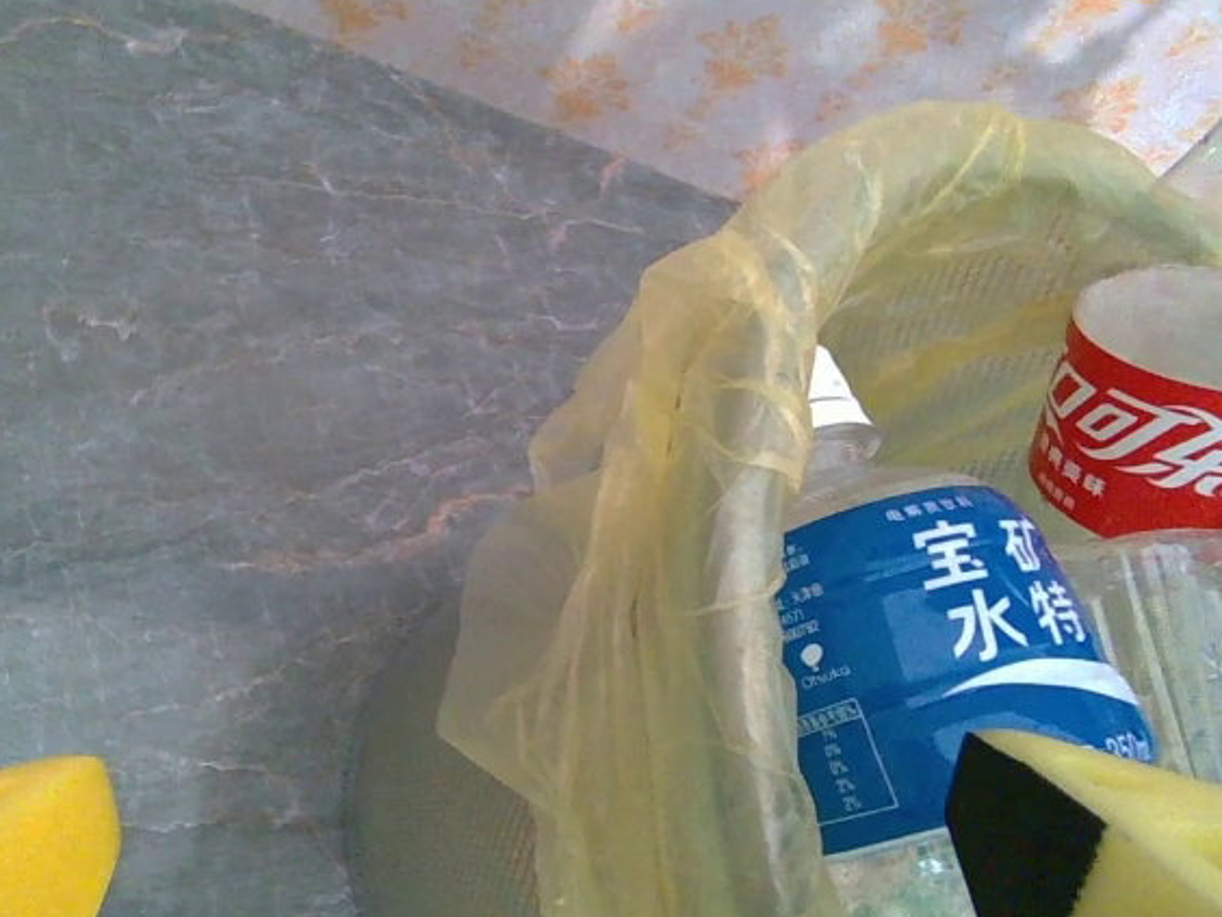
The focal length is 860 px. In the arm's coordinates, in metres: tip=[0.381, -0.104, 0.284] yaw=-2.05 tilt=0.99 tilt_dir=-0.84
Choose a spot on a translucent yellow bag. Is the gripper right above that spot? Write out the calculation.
Translucent yellow bag: pixel (618, 686)
Going straight down, the gripper lands at: (194, 839)
Gap right in the image ~ 0.023 m
Gap up in the image ~ 0.016 m
Image right, in the arm's axes = (cos(yaw), sin(yaw)) = (cos(-2.05), sin(-2.05)) = (-0.461, -0.887)
Image up, in the arm's axes = (-sin(yaw), cos(yaw)) = (0.887, -0.461)
Move = gap right * image right + gap up * image up = 0.023 * (-0.461, -0.887) + 0.016 * (0.887, -0.461) = (0.004, -0.028) m
Goal = tip + move = (0.381, -0.104) + (0.004, -0.028) = (0.385, -0.132) m
Distance to move = sqrt(0.004**2 + (-0.028)**2) = 0.028 m
Lined up (within 0.02 m)? 0.028 >= 0.02, so no
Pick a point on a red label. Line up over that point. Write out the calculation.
Red label: pixel (1127, 438)
Going straight down, the gripper lands at: (194, 839)
Gap right in the image ~ 0.151 m
Gap up in the image ~ 0.077 m
Image right, in the arm's axes = (cos(yaw), sin(yaw)) = (cos(-2.05), sin(-2.05)) = (-0.461, -0.887)
Image up, in the arm's axes = (-sin(yaw), cos(yaw)) = (0.887, -0.461)
Move = gap right * image right + gap up * image up = 0.151 * (-0.461, -0.887) + 0.077 * (0.887, -0.461) = (-0.001, -0.169) m
Goal = tip + move = (0.381, -0.104) + (-0.001, -0.169) = (0.380, -0.273) m
Distance to move = sqrt((-0.001)**2 + (-0.169)**2) = 0.169 m
Lined up to begin with (within 0.02 m)? 0.169 >= 0.02, so no
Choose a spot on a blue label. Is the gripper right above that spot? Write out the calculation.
Blue label: pixel (934, 623)
Going straight down, the gripper lands at: (194, 839)
Gap right in the image ~ 0.064 m
Gap up in the image ~ 0.023 m
Image right, in the arm's axes = (cos(yaw), sin(yaw)) = (cos(-2.05), sin(-2.05)) = (-0.461, -0.887)
Image up, in the arm's axes = (-sin(yaw), cos(yaw)) = (0.887, -0.461)
Move = gap right * image right + gap up * image up = 0.064 * (-0.461, -0.887) + 0.023 * (0.887, -0.461) = (-0.009, -0.067) m
Goal = tip + move = (0.381, -0.104) + (-0.009, -0.067) = (0.372, -0.171) m
Distance to move = sqrt((-0.009)**2 + (-0.067)**2) = 0.068 m
Lined up (within 0.02 m)? 0.068 >= 0.02, so no
